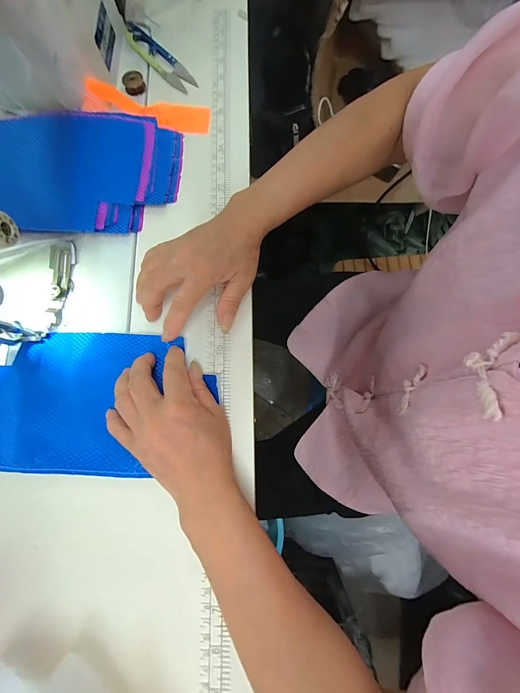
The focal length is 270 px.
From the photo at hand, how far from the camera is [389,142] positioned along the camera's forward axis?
0.25 m

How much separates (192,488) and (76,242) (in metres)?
0.27

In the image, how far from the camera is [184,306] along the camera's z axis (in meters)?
0.23

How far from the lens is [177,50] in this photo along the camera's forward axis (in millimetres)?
311

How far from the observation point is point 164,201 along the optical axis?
279mm

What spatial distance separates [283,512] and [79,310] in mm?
431

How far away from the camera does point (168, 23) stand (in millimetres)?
322

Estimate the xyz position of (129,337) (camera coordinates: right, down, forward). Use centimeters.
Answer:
(-12.7, -0.8, 25.2)

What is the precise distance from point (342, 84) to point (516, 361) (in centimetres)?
65.5

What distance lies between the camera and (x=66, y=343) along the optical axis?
0.826ft

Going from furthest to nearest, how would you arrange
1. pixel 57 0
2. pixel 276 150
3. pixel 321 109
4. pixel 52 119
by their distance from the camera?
pixel 321 109, pixel 276 150, pixel 52 119, pixel 57 0

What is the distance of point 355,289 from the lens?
42.3cm

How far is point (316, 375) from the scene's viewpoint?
1.470 ft

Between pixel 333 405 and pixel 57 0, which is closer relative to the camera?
pixel 57 0

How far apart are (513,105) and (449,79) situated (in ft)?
0.21

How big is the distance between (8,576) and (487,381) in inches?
14.79

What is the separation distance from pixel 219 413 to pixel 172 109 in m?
0.35

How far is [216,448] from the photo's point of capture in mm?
203

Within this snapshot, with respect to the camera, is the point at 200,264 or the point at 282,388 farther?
the point at 282,388

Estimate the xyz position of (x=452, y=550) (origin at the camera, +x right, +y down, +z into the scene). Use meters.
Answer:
(0.136, 0.145, 0.197)

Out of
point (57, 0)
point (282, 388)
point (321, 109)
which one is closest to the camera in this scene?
point (57, 0)

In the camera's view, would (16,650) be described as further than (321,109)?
No

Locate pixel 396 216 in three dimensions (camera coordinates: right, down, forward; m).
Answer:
(0.375, -0.361, 0.739)
